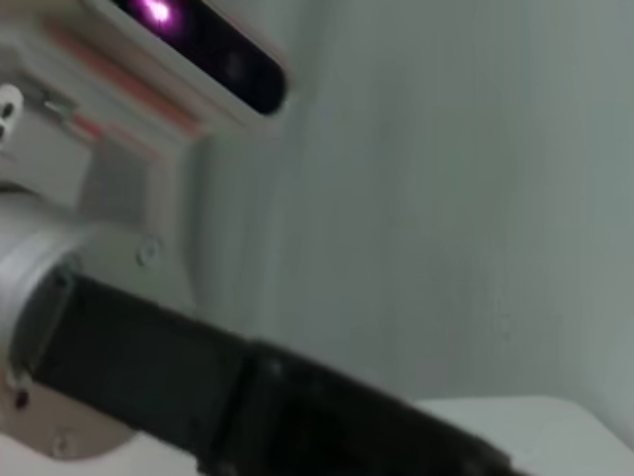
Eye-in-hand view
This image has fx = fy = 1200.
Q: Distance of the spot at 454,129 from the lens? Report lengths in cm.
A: 93.0cm
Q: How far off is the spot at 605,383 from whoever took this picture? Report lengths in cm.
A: 74.1cm
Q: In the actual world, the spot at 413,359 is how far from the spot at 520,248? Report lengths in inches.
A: 7.8in
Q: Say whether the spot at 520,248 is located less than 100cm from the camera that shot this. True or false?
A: true
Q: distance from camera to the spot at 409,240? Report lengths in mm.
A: 1008mm
